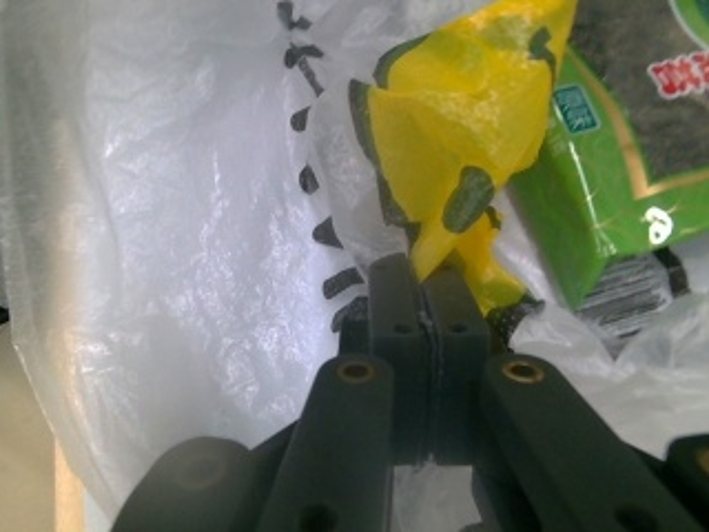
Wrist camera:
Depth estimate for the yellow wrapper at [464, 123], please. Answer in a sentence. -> The yellow wrapper at [464, 123] lies at roughly 3.1 in from the camera.
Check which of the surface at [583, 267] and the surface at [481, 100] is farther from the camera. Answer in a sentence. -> In this photo, of the surface at [583, 267] and the surface at [481, 100], the more distant one is the surface at [583, 267].
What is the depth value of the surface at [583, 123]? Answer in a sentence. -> The surface at [583, 123] has a depth from the camera of 4.2 in.
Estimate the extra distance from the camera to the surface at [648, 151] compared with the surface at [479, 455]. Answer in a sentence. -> From the camera, the surface at [648, 151] is more distant than the surface at [479, 455] by 1.2 in.
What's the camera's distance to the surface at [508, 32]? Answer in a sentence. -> The surface at [508, 32] lies at roughly 3.2 in from the camera.
